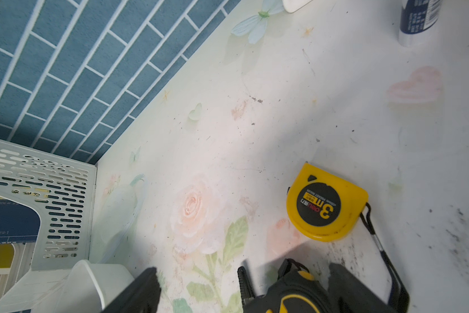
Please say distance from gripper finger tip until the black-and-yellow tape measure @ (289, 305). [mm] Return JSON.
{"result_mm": 79}

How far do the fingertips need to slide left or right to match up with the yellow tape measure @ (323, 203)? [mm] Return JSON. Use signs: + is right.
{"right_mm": 70}

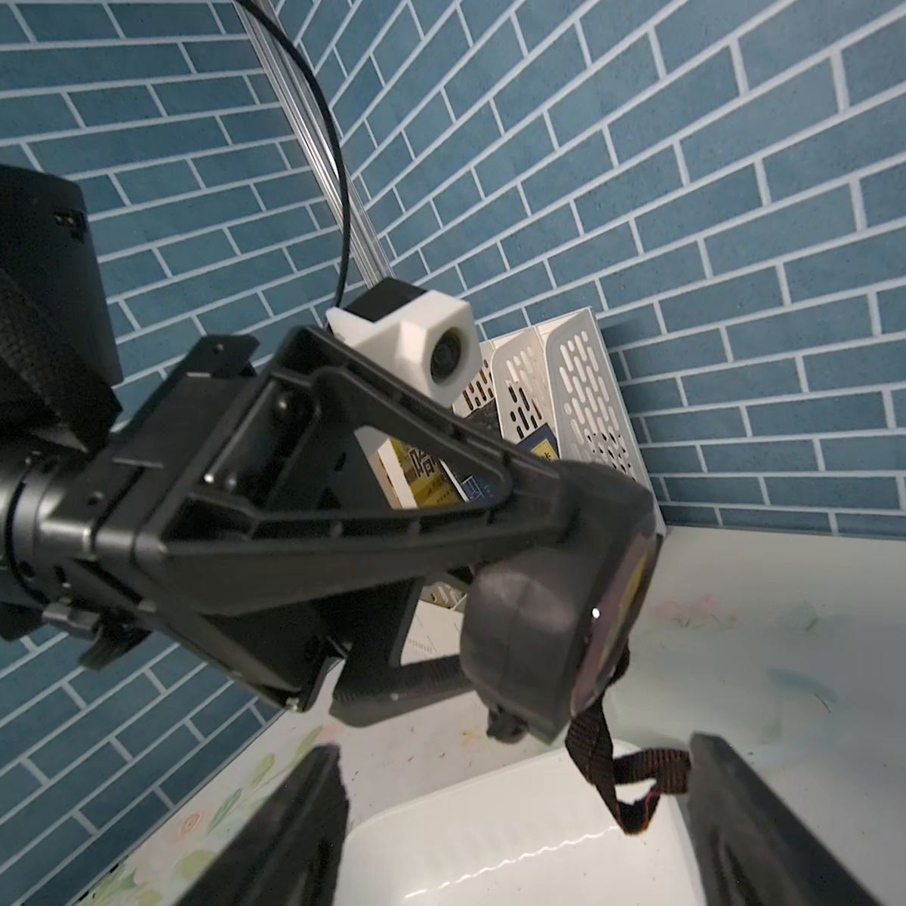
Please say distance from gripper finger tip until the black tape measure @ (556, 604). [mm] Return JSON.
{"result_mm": 30}

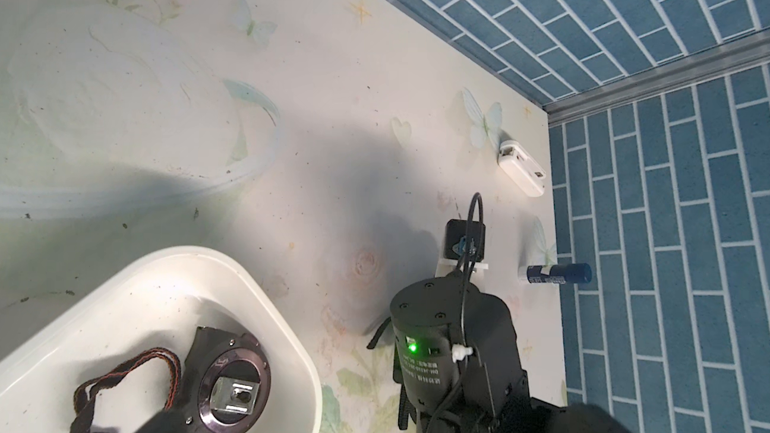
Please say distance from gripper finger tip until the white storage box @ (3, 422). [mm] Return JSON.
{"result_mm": 247}

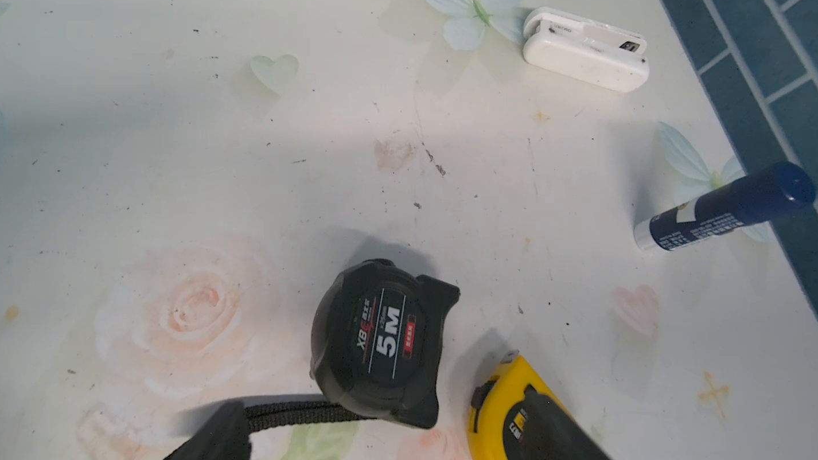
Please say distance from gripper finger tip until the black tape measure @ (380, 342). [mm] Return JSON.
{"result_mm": 95}

